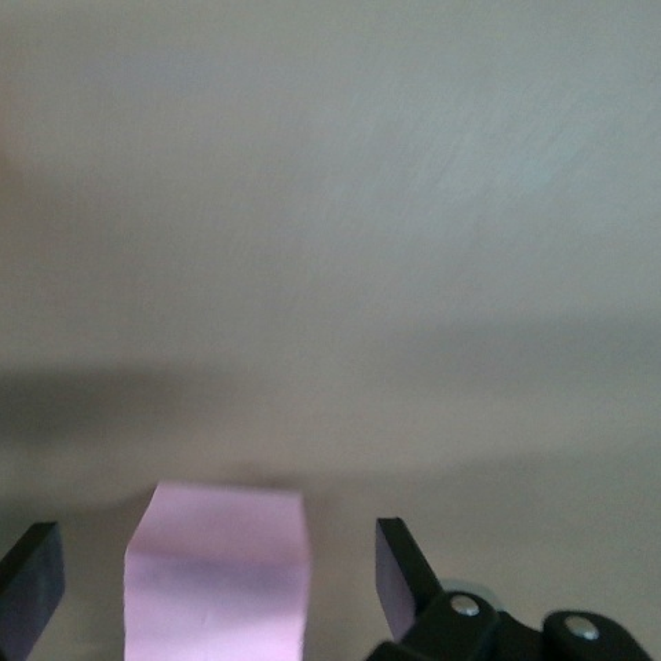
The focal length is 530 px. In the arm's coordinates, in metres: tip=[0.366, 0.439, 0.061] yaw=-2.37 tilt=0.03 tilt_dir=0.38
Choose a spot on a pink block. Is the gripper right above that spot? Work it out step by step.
Pink block: pixel (218, 558)
Going straight down, the gripper lands at: (234, 455)
Gap right in the picture ~ -0.002 m
Gap up in the picture ~ -0.009 m
Picture right, in the arm's axes = (cos(yaw), sin(yaw)) = (cos(-2.37), sin(-2.37)) = (-0.717, -0.697)
Picture up, in the arm's axes = (-sin(yaw), cos(yaw)) = (0.697, -0.717)
Move = gap right * picture right + gap up * picture up = -0.002 * (-0.717, -0.697) + (-0.009) * (0.697, -0.717) = (-0.005, 0.008) m
Target = tip + move = (0.366, 0.439) + (-0.005, 0.008) = (0.361, 0.447) m
Distance to move = sqrt((-0.005)**2 + 0.008**2) = 0.009 m
Lined up (within 0.02 m)? 0.009 < 0.02, so yes
